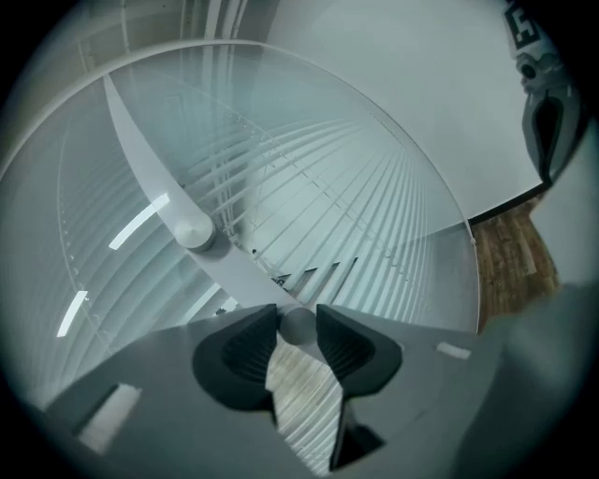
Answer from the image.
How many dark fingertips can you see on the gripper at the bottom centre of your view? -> Two fingertips.
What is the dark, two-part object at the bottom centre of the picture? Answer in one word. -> Gripper
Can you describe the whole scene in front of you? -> A large, clear, rounded panel with pale ribs or slats fills much of the view, with a light-coloured bar and a round knob-like piece across it. A pair of dark gripper fingers is at the bottom centre, close to a small round piece on the bar. Behind are a large white surface, a patch of wood-look flooring, and part of another gripper-like device at the upper right.
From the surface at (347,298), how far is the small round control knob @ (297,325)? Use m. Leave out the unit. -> 0.084
